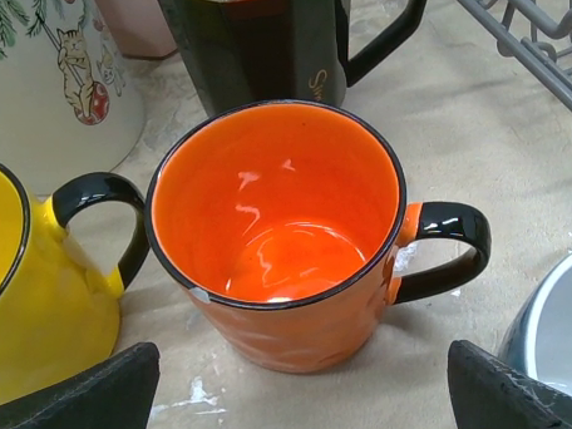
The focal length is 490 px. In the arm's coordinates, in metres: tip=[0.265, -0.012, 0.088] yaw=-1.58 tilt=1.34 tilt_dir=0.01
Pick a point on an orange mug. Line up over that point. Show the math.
Orange mug: pixel (281, 220)
Where the gripper would land: (321, 412)
Offset right in the picture ≈ -0.019 m
Offset up in the picture ≈ 0.090 m
Picture right, in the arm's axes = (cos(yaw), sin(yaw)) = (cos(-1.58), sin(-1.58)) = (-0.009, -1.000)
Picture up, in the arm's axes = (-sin(yaw), cos(yaw)) = (1.000, -0.009)
Move = offset right * picture right + offset up * picture up = -0.019 * (-0.009, -1.000) + 0.090 * (1.000, -0.009) = (0.090, 0.018) m
Target = tip + move = (0.265, -0.012) + (0.090, 0.018) = (0.355, 0.006) m
Distance to move = sqrt(0.090^2 + 0.018^2) = 0.092 m
Lined up before moving (within 0.02 m)? 0.092 >= 0.02, so no
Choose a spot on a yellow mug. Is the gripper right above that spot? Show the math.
Yellow mug: pixel (19, 314)
Where the gripper would land: (321, 412)
Offset right in the picture ≈ -0.098 m
Offset up in the picture ≈ 0.017 m
Picture right, in the arm's axes = (cos(yaw), sin(yaw)) = (cos(-1.58), sin(-1.58)) = (-0.009, -1.000)
Picture up, in the arm's axes = (-sin(yaw), cos(yaw)) = (1.000, -0.009)
Move = offset right * picture right + offset up * picture up = -0.098 * (-0.009, -1.000) + 0.017 * (1.000, -0.009) = (0.018, 0.098) m
Target = tip + move = (0.265, -0.012) + (0.018, 0.098) = (0.283, 0.086) m
Distance to move = sqrt(0.018^2 + 0.098^2) = 0.100 m
Lined up (within 0.02 m)? 0.100 >= 0.02, so no
